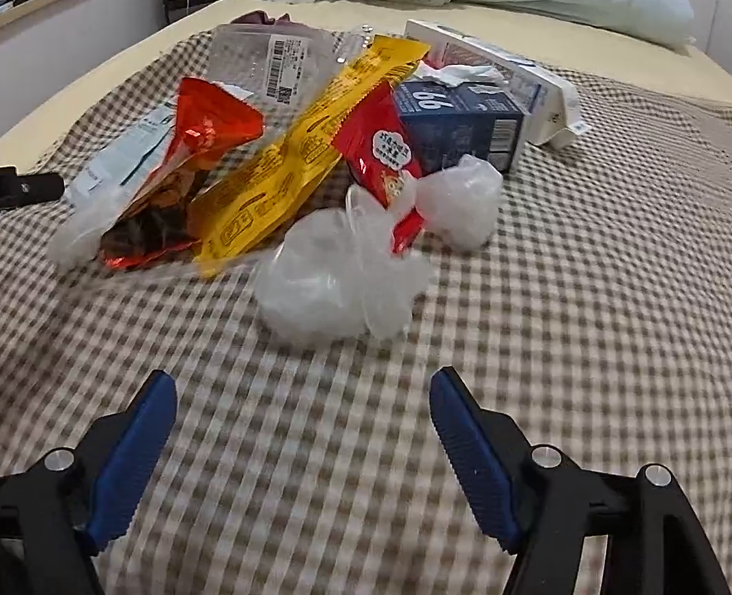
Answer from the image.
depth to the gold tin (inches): gold tin not visible
the spot at pixel (97, 27) or the spot at pixel (293, 561) in front: spot at pixel (293, 561)
range to the spot at pixel (306, 174) (inches): 10.0
pixel of the yellow wrapper: (307, 154)
